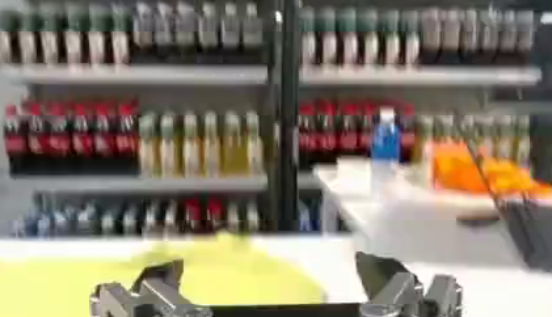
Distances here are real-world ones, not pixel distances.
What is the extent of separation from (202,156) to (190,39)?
0.376 meters

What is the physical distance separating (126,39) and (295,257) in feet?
3.521

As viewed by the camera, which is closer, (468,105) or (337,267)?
(337,267)

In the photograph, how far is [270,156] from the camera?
1404 mm

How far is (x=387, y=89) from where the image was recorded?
152.9 centimetres

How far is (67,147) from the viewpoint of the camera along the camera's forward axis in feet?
4.514

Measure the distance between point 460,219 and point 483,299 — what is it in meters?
0.221

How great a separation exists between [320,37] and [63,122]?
2.856ft

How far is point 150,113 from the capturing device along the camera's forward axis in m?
1.438

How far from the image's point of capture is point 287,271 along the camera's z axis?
19.83 inches

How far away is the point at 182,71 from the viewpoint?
4.555 ft

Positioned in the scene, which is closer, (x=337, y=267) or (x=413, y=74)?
(x=337, y=267)

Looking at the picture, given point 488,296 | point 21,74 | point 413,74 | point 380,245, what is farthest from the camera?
point 413,74

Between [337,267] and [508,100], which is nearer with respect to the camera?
[337,267]

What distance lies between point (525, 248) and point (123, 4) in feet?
4.355

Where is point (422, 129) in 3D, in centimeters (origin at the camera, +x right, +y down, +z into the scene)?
(42.2, -8.4, 126.9)

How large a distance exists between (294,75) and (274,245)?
83.7 centimetres

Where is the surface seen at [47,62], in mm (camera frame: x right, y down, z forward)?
(-716, -301, 1344)

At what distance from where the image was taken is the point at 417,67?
1.526 meters

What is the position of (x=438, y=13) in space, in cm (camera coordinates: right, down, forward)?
(55.4, -49.3, 151.6)

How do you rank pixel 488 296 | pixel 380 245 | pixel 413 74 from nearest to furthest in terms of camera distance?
1. pixel 488 296
2. pixel 380 245
3. pixel 413 74

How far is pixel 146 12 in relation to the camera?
140.0 cm

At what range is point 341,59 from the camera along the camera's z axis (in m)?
1.466
